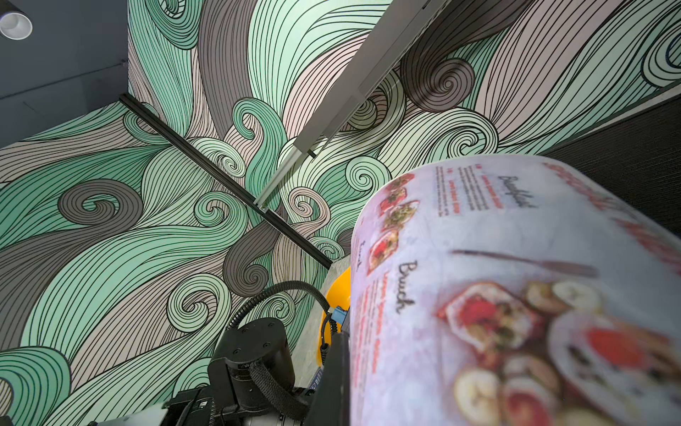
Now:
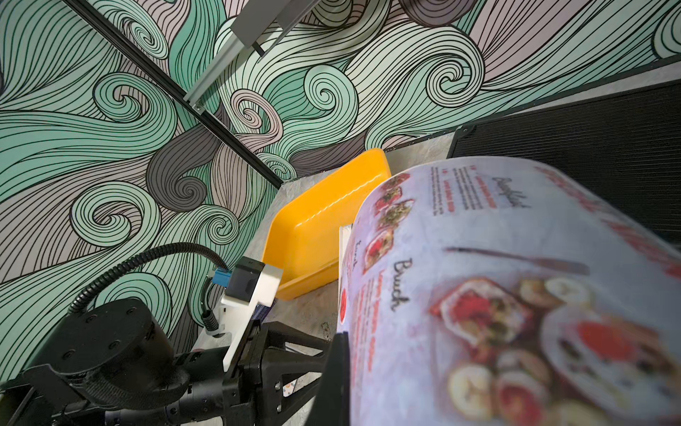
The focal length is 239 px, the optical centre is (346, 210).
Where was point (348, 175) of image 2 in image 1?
hidden
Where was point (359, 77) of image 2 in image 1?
[390, 159]
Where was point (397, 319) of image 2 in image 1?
moved
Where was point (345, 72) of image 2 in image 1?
[377, 158]
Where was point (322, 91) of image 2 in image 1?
[361, 176]
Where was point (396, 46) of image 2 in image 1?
[416, 131]
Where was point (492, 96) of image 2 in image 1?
[511, 150]
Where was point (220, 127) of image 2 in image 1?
[279, 221]
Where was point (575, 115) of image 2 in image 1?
[589, 144]
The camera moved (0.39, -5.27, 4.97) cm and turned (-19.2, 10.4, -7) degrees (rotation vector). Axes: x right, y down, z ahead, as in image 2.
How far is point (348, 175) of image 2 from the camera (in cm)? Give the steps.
In image 1: hidden, so can't triangulate
Depth by eye ≈ 59.2 cm
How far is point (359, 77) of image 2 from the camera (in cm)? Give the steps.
In image 1: (390, 159)
Lens distortion: small, but non-square pixels can throw off triangulation
Depth by eye ≈ 54.6 cm
